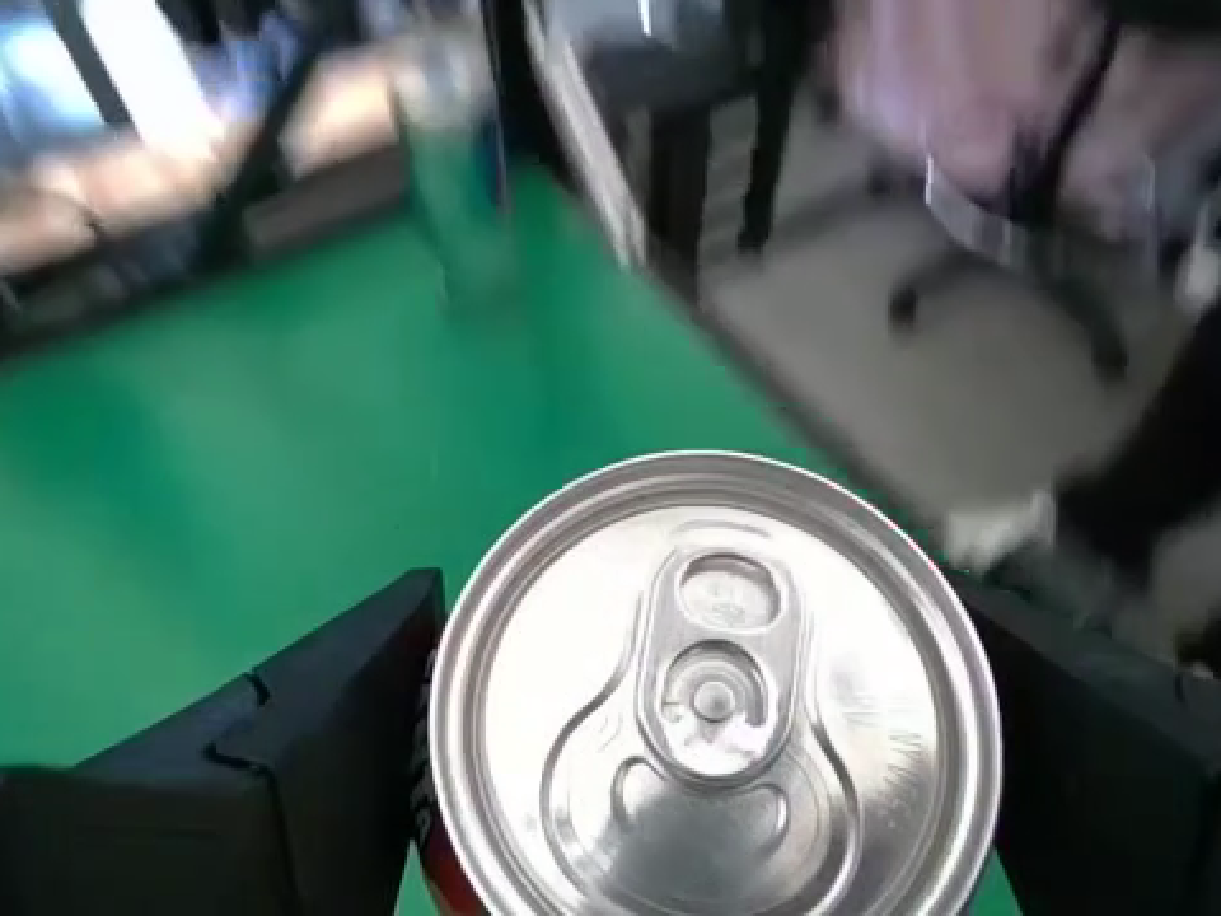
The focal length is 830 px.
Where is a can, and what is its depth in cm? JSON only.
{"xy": [713, 711], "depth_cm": 8.9}
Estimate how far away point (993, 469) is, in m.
1.414
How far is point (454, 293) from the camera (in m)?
0.499
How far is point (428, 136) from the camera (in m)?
0.431
